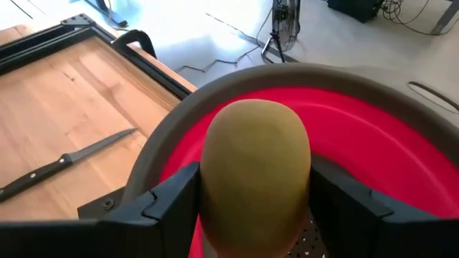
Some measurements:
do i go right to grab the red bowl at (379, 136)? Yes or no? Yes
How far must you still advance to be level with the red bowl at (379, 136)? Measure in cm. About 6.2 centimeters.
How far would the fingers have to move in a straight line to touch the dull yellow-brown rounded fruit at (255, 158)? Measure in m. 0.024 meters from the fingertips.
